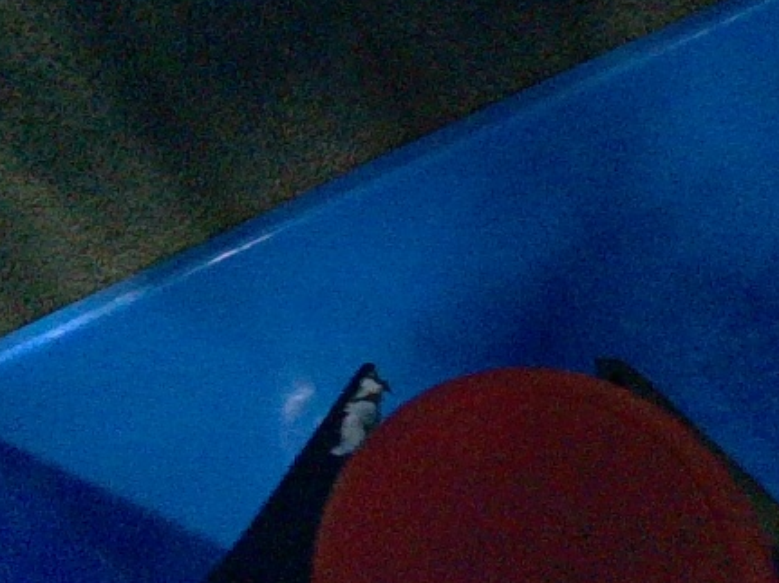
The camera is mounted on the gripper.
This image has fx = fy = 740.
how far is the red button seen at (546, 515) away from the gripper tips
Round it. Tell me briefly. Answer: The distance separating the red button seen at (546, 515) from the fingertips is 4 centimeters.
